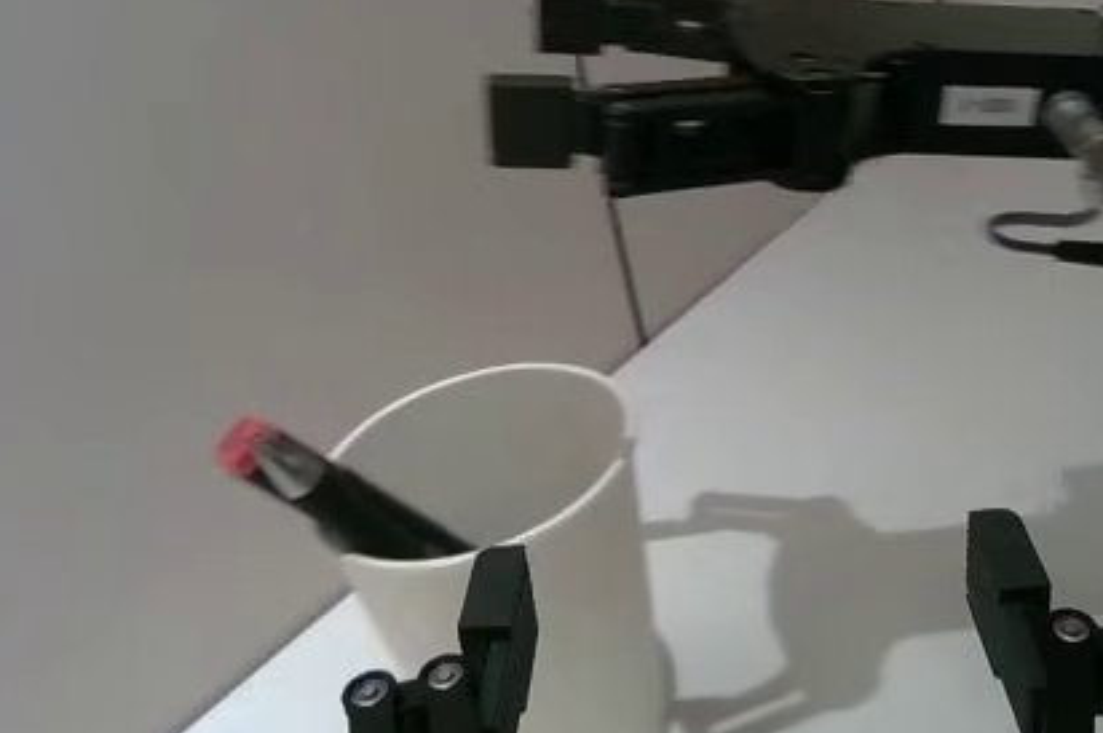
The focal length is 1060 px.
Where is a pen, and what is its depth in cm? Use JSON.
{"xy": [349, 496], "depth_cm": 25.7}
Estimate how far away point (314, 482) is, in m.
0.249
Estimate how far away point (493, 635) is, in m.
0.152
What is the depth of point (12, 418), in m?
0.312
